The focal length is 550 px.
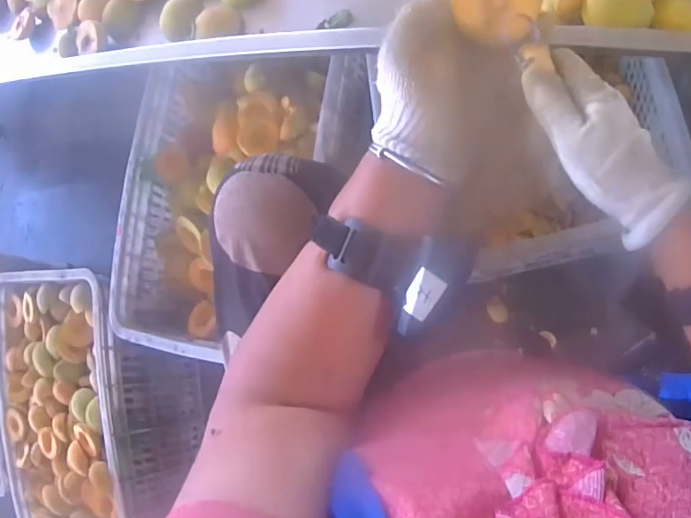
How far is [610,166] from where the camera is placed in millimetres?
294

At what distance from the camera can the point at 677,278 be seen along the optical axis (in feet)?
1.03

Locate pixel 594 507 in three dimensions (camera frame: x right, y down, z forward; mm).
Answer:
(113, 127, 228)

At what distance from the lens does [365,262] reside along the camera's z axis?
0.36 meters

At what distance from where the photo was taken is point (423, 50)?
0.34m

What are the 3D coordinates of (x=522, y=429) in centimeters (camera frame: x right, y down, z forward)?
(9.2, 9.6, 28.0)

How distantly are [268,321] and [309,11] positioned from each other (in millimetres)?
368

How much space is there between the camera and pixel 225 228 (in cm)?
46.3

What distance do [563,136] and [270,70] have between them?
1.923 ft

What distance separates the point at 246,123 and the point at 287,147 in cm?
6.6

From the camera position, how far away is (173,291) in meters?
0.86

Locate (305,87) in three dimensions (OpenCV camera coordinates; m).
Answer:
(-0.065, -0.250, 0.785)

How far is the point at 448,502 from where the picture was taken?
229 millimetres

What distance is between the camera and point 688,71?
19.60 inches

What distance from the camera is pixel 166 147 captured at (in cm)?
87.0

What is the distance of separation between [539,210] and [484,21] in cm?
34.6
